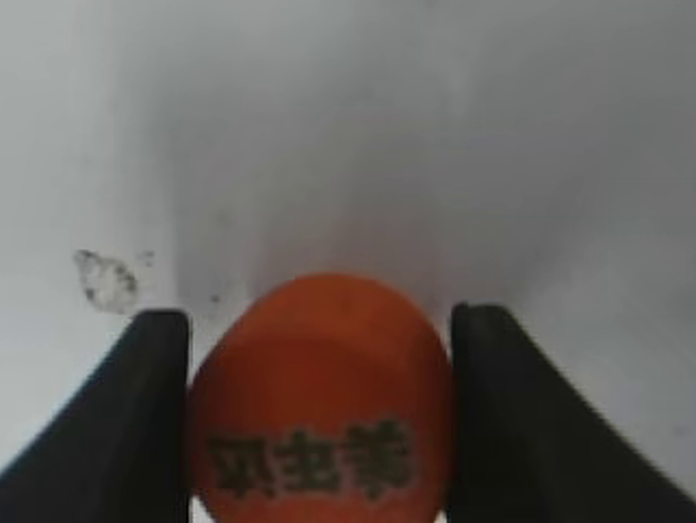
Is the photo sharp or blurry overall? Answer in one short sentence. The photo is blurry overall, with soft edges and little fine detail.
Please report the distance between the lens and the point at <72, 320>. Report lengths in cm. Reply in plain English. About 13.7 cm.
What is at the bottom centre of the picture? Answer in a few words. A round orange-red cap with dark printed characters
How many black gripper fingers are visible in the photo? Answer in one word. Two
